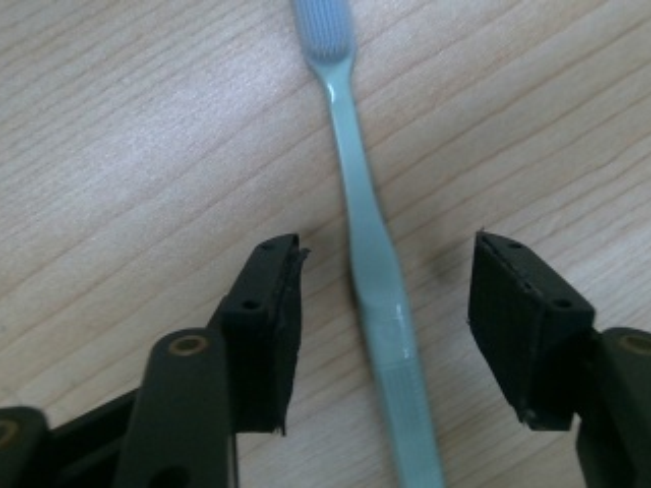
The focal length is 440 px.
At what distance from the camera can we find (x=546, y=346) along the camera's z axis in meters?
0.068

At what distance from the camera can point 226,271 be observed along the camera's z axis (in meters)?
0.117

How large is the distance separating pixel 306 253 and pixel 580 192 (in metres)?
0.074

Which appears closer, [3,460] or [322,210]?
[3,460]

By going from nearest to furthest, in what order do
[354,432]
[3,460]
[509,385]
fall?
[3,460], [509,385], [354,432]

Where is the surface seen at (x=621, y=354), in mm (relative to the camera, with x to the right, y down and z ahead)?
(43, 16, 62)

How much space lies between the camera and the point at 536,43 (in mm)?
105

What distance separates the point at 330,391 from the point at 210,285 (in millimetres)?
45

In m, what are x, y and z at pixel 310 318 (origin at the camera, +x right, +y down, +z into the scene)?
(-0.004, 0.020, 0.120)

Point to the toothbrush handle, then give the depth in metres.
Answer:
(373, 261), 0.112 metres

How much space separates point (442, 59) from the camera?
10.6cm

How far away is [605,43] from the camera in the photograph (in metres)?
0.105

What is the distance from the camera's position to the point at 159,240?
11.5 centimetres

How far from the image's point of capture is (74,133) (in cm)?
10.9

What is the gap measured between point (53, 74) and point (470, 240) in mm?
110

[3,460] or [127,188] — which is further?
[127,188]

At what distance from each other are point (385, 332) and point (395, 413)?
2.4cm

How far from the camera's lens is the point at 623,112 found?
108 millimetres
